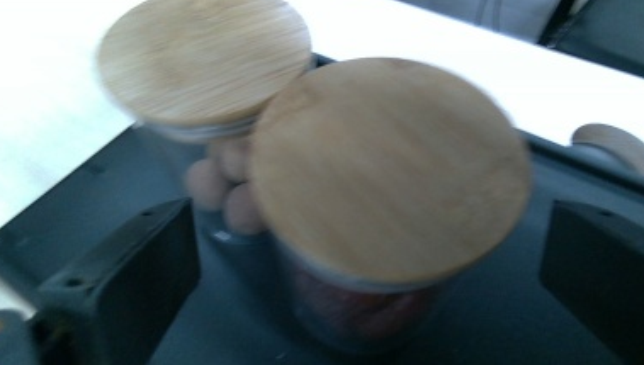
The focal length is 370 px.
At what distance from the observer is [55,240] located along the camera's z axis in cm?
17.7

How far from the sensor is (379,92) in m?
0.100

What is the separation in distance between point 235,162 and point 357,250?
0.206ft

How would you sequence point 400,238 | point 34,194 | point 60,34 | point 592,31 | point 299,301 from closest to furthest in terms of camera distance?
point 400,238, point 299,301, point 34,194, point 60,34, point 592,31

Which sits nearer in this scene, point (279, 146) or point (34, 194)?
point (279, 146)

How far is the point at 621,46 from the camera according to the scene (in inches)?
24.91

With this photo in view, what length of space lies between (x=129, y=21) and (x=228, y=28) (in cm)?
3.4

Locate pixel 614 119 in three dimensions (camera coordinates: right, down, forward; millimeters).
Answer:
(189, -41, 230)

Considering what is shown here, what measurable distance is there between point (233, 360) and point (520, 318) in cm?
11.8

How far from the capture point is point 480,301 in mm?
153

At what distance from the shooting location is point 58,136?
9.08 inches

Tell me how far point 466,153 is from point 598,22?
0.818 meters

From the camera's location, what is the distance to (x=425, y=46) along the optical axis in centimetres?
27.5

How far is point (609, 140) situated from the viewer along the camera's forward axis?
0.724ft

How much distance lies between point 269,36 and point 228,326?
11.3cm

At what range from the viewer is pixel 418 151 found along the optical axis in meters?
0.088

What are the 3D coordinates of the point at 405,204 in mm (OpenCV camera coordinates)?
(18, 5, 80)

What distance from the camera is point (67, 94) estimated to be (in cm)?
25.4

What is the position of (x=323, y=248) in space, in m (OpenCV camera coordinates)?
(0.000, 0.014, 0.076)

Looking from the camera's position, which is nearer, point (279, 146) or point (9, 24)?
point (279, 146)

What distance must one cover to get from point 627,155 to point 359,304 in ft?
0.695

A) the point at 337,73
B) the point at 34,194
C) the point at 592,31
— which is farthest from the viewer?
the point at 592,31

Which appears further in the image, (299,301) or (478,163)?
(299,301)
